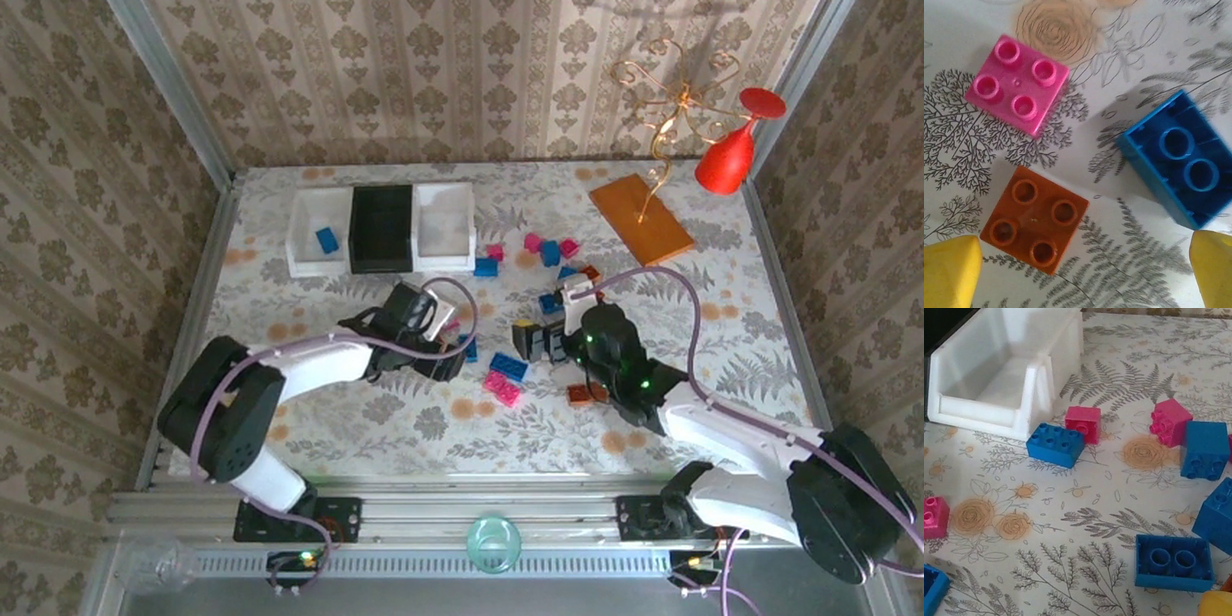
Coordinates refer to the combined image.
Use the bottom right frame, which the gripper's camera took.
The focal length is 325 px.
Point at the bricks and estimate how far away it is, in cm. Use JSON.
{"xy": [1205, 450], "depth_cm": 25.7}
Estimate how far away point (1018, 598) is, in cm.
24.1
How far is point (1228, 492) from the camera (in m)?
0.223
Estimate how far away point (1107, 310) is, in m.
0.506
